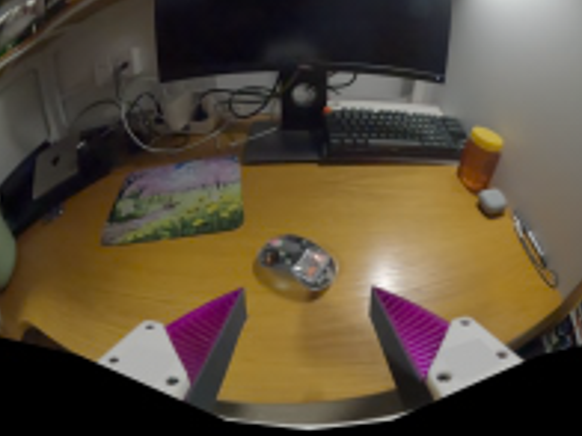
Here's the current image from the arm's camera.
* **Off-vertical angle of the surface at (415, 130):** 76 degrees
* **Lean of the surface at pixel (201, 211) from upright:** 90 degrees
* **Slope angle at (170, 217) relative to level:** 1 degree
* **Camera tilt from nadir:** 45 degrees
